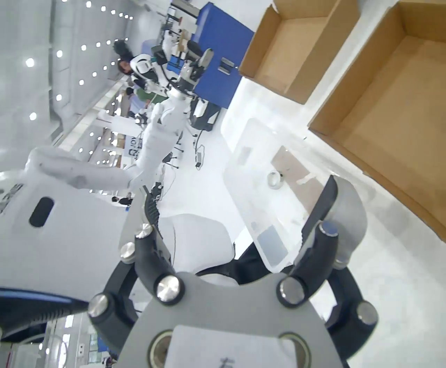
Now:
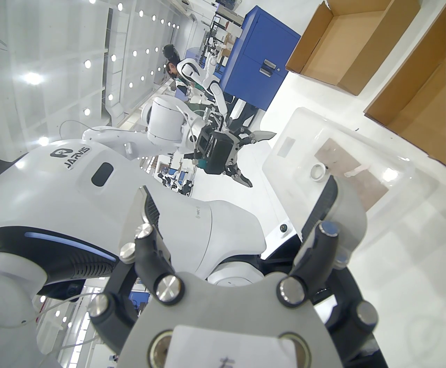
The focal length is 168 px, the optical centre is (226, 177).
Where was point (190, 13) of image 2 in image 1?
[143, 3]
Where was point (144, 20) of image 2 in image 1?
[92, 11]
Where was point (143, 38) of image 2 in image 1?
[92, 30]
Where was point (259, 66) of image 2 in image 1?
[217, 63]
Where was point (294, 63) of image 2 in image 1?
[247, 68]
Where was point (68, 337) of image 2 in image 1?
[48, 363]
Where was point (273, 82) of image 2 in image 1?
[232, 81]
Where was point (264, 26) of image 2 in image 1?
[219, 22]
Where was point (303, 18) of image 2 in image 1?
[258, 14]
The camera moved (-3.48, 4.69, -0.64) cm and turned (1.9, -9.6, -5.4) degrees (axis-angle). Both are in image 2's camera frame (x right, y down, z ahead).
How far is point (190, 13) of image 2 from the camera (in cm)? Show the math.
Same point in image 1: (143, 3)
Lens distortion: too large to triangulate
Depth ≈ 552.1 cm
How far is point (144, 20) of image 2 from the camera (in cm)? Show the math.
Same point in image 1: (92, 11)
Lens distortion: too large to triangulate
Depth ≈ 486.6 cm
